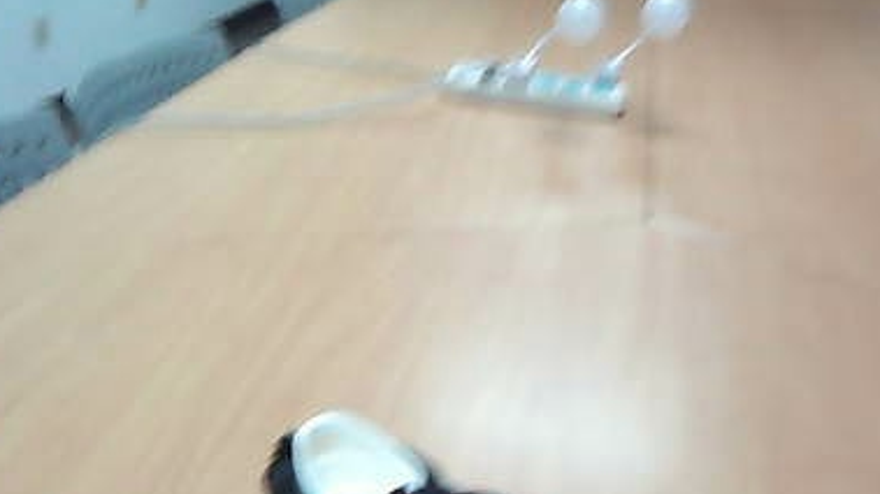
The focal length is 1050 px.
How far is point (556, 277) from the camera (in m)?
1.09
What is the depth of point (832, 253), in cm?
118.0
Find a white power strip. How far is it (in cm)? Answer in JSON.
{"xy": [470, 80], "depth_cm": 179.6}
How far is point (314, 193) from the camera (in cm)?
129.3
